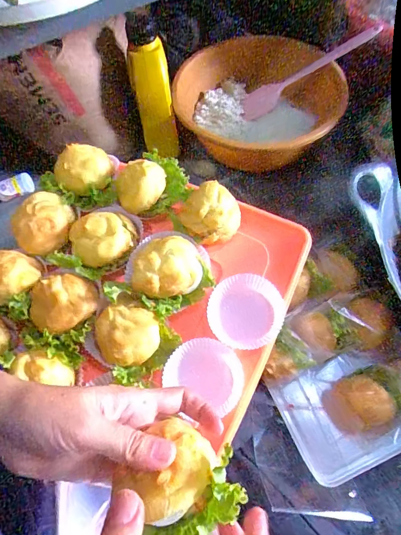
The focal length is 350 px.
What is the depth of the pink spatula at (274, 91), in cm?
63.7
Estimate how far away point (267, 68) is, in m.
0.578
